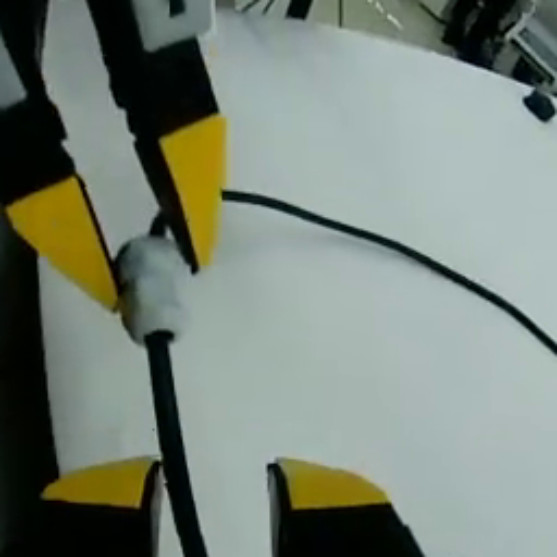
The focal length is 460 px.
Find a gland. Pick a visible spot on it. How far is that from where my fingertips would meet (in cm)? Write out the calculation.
Where the fingertips would meet: pixel (236, 472), depth: about 12.5 cm
Gland: pixel (146, 279), depth: about 12.9 cm
Forward = object depth - fingertip depth = 12.9 - 12.5 = 0.4 cm
Right of the fingertips: about -2.5 cm
Down from the fingertips: about -5.7 cm
Distance = sqrt(forward^2 + right^2 + down^2) = sqrt(0.4^2 + (-2.5)^2 + (-5.7)^2) = 6.2 cm
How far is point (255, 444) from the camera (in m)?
0.216
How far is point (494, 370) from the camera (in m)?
0.284
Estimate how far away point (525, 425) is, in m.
0.262
